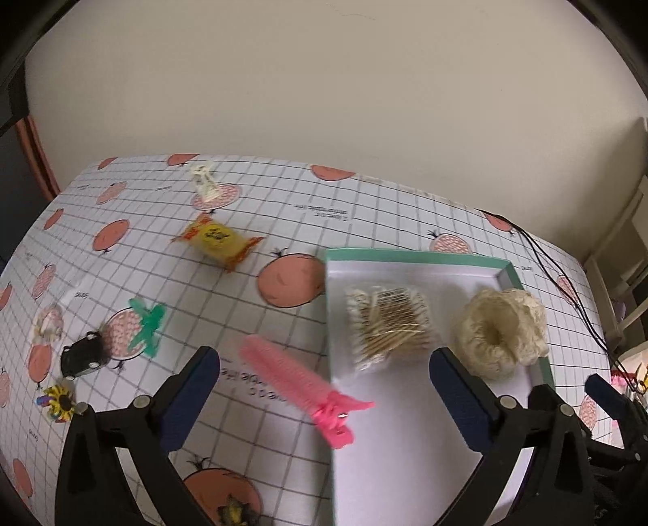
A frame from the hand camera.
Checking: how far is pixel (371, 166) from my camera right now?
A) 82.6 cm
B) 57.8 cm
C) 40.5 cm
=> C
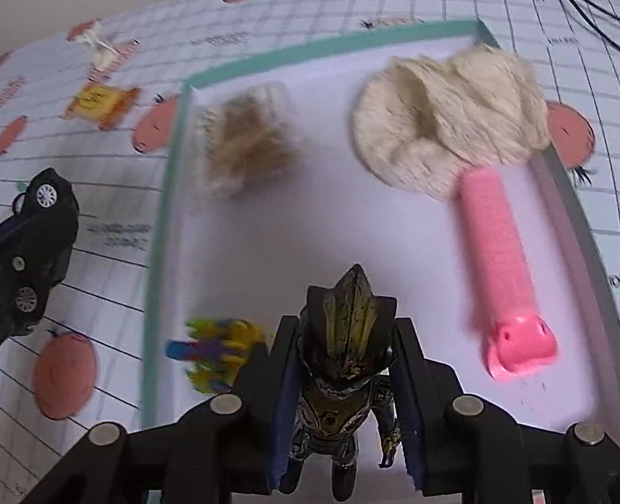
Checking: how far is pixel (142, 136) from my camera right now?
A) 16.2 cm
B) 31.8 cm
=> B
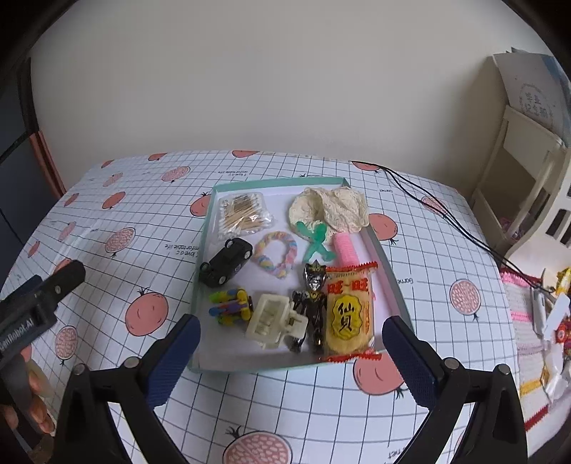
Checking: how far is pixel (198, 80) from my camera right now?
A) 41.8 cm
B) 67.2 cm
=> A
